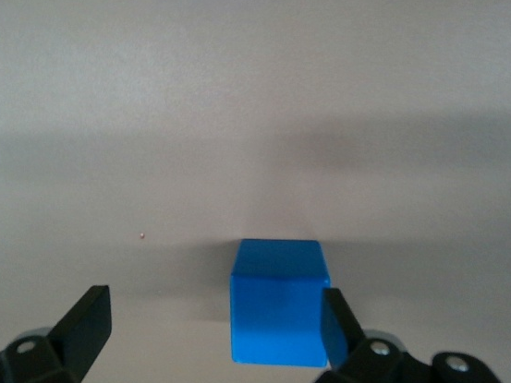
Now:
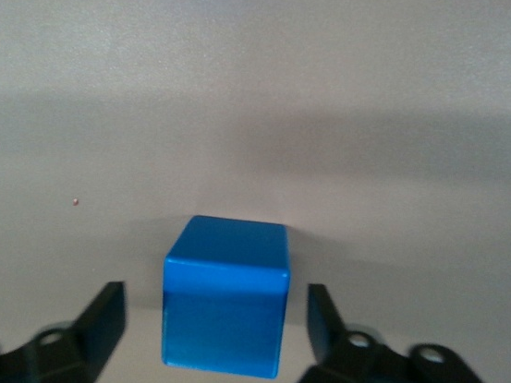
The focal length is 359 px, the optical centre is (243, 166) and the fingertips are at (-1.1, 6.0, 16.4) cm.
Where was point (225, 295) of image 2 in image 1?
[278, 303]
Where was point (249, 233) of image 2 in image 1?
[291, 250]
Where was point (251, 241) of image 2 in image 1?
[294, 256]
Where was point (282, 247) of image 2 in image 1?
[319, 259]
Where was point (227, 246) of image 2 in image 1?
[276, 263]
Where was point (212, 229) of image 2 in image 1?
[260, 249]
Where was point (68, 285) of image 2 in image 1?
[141, 307]
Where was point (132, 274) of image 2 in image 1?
[198, 294]
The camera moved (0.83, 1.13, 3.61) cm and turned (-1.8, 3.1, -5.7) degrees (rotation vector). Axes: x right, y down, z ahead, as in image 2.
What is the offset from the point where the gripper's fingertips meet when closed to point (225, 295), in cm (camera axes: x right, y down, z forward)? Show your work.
Match in image 1: (278, 303)
Lens distortion: small, but the point shifts too little to triangulate reliably
Depth ≈ 13.4 cm
Right of the camera = (x - centre x) × depth / focal length = (225 - 243) × 13.4 / 359 = -0.7 cm
Down from the camera = (y - centre y) × depth / focal length = (295 - 166) × 13.4 / 359 = 4.8 cm
Offset = (right, down, depth) - fingertips = (-0.7, 4.8, 13.4) - (-1.1, 6.0, 16.4) = (0.4, -1.2, -3.0) cm
Between the fingers? maybe
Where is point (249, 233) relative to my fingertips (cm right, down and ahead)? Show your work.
Match in image 1: (291, 250)
Lens distortion: small
Corrected for the turn = (291, 250) rotated by (1.8, -3.1, 5.7) degrees = (263, 241)
Shift in x = 263 - 249 = 14 px
Pixels from centre = 263 - 243 = 20 px
Depth = (focal length × move right - pixels from centre × move ahead) / shift = (359 × 0.83 - 20 × 3.61) / 14 = (297.97 - 72.2) / 14 = 225.77 / 14 = 16.1 cm
Right of the camera = (x - centre x) × depth / focal length = (249 - 243) × 16.1 / 359 = 0.3 cm
Down from the camera = (y - centre y) × depth / focal length = (233 - 166) × 16.1 / 359 = 3.0 cm
Offset = (right, down, depth) - fingertips = (0.3, 3.0, 16.1) - (-1.1, 6.0, 16.4) = (1.4, -3.0, -0.3) cm
Between the fingers? no
